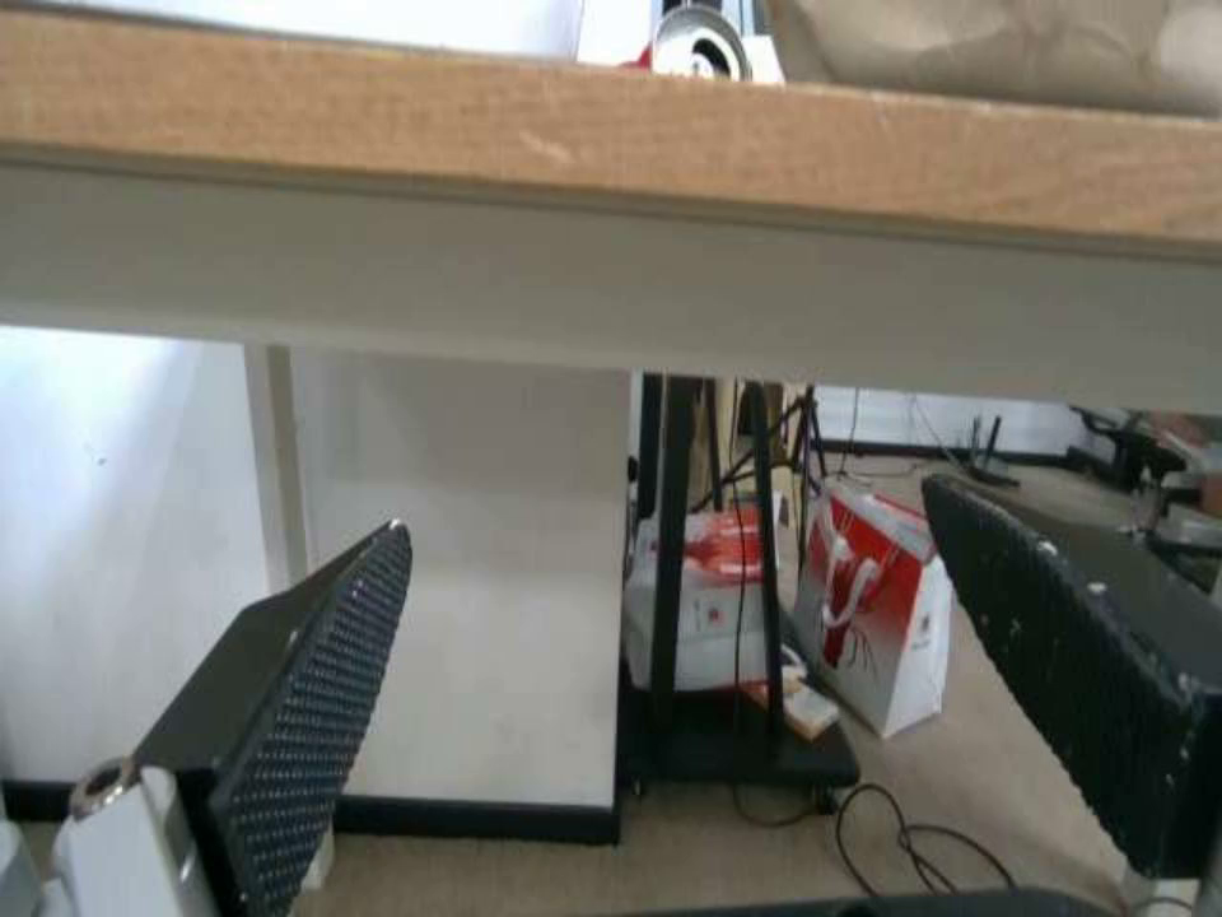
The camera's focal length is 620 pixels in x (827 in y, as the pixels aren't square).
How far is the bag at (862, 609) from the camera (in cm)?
126.0
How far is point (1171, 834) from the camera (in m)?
0.07
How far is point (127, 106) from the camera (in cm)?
14.2
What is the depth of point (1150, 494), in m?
1.93
